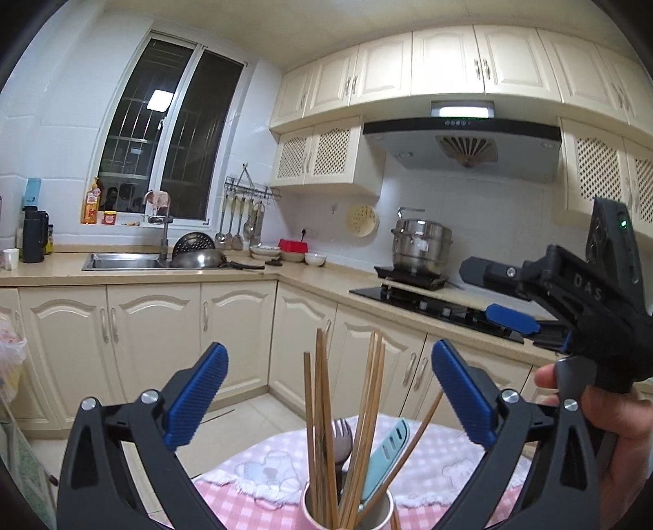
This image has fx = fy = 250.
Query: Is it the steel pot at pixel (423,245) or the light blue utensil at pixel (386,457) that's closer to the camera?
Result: the light blue utensil
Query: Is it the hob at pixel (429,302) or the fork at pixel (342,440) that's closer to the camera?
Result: the fork
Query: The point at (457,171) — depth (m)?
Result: 1.232 m
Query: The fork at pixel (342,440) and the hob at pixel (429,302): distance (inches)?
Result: 32.8 in
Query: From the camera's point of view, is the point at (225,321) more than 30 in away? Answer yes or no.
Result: yes
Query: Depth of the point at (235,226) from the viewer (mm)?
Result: 1653 mm
